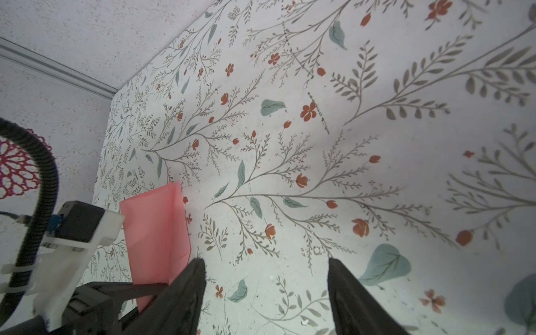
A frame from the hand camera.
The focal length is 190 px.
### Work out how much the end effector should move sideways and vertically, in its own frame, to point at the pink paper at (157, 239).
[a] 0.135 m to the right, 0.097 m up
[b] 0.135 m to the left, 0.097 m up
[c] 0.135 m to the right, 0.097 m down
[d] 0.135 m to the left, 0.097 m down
[d] 0.135 m to the left, 0.097 m down

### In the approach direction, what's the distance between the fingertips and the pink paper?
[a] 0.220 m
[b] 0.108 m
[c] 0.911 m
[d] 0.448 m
[b] 0.108 m

